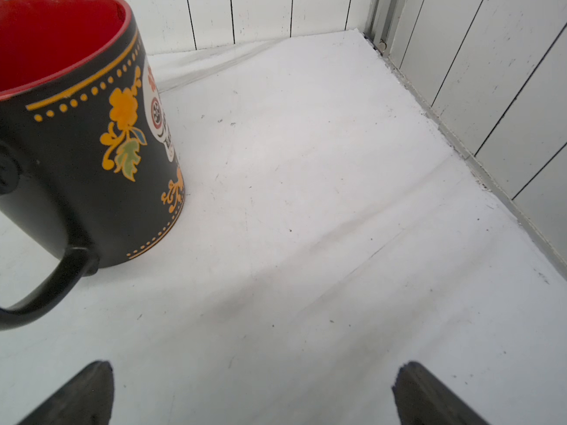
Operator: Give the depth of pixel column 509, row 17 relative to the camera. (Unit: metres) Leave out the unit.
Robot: 0.269
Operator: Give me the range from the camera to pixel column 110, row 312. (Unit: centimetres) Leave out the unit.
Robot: 15.6
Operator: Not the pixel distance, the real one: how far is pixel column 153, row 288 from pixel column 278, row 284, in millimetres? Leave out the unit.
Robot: 73
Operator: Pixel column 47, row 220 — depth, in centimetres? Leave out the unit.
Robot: 12.5
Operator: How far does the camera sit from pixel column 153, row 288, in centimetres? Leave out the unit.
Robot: 16.5
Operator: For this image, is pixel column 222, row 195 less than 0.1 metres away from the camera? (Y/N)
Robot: N.
